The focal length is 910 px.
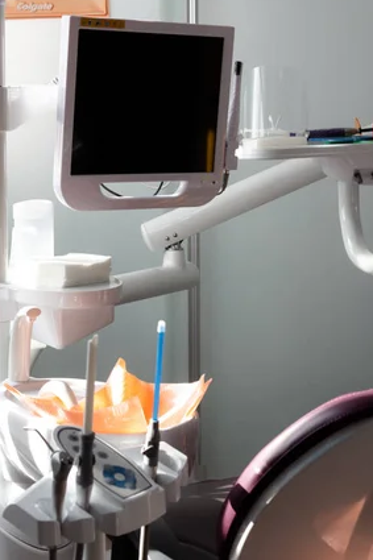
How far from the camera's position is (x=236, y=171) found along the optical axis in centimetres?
283

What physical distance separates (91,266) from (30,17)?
4.44 ft

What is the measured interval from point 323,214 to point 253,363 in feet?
1.70

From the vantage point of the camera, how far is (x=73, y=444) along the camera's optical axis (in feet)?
3.49

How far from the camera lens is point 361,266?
202cm

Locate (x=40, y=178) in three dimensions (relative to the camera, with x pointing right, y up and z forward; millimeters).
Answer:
(-459, 318, 2827)

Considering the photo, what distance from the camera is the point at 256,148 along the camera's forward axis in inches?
74.5

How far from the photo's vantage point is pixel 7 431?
1469 millimetres

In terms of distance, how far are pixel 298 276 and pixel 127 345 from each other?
59 cm

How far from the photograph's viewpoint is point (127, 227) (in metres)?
2.85

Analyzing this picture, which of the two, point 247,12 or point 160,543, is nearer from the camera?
point 160,543

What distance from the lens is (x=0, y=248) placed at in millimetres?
1734

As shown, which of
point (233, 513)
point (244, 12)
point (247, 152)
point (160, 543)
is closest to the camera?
point (233, 513)

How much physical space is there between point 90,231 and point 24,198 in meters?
0.23

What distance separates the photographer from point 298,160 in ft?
6.55

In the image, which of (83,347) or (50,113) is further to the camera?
(83,347)

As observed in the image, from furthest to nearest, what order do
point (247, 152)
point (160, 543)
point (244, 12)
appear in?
point (244, 12), point (247, 152), point (160, 543)

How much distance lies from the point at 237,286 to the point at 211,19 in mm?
825

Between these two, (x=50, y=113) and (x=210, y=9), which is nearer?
(x=50, y=113)

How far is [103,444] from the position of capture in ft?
3.62

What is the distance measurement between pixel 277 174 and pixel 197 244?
0.80m

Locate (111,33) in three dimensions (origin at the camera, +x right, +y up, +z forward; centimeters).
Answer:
(-12, 40, 144)

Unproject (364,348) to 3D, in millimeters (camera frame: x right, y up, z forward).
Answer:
(554, -213, 2864)
